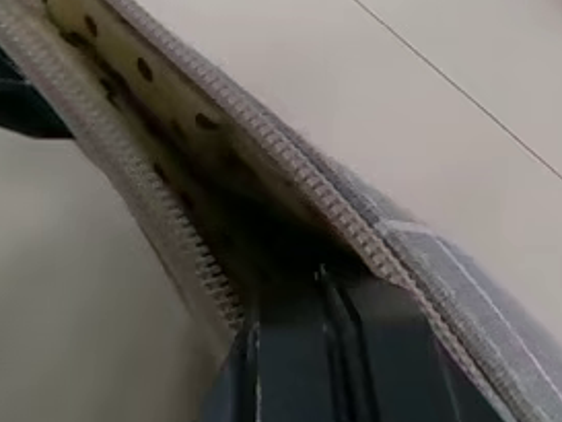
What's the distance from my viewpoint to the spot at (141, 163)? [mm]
~104mm
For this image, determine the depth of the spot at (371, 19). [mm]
~405mm
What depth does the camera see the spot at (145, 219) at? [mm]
~104mm
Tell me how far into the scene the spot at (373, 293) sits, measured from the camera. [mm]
~81mm
